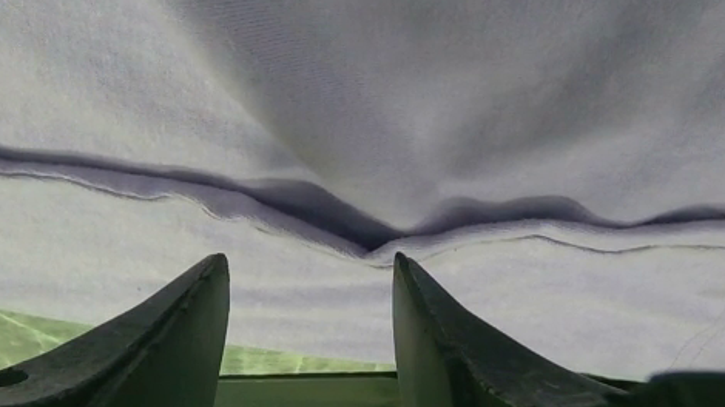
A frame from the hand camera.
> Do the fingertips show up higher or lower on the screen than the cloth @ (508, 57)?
Lower
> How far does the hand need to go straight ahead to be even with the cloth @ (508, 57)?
Around 0.8 inches
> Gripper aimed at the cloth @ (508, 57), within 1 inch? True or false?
False
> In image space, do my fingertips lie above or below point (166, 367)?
Above
